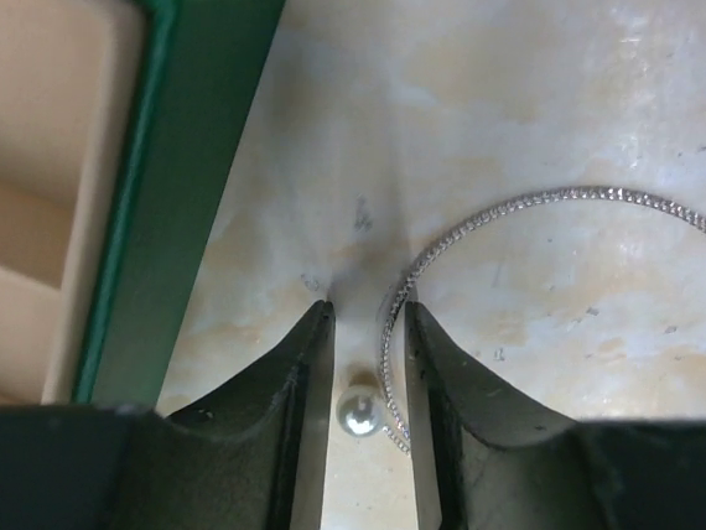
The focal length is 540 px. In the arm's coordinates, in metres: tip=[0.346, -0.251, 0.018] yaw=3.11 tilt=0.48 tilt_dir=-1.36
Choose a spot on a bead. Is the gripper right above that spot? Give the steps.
Bead: at (361, 411)
Where the gripper would land: (369, 307)
Gap right in the image ≈ -0.003 m
Gap up in the image ≈ -0.038 m
Image right, in the arm's axes = (cos(yaw), sin(yaw)) = (cos(3.11), sin(3.11)) = (-1.000, 0.032)
Image up, in the arm's axes = (-sin(yaw), cos(yaw)) = (-0.032, -1.000)
Move = gap right × image right + gap up × image up = -0.003 × (-1.000, 0.032) + (-0.038) × (-0.032, -1.000) = (0.004, 0.038) m
Goal = tip + move = (0.346, -0.251) + (0.004, 0.038) = (0.350, -0.213) m
Distance to move = √(0.004² + 0.038²) = 0.038 m
Lined up (within 0.02 m)? 0.038 ≥ 0.02, so no
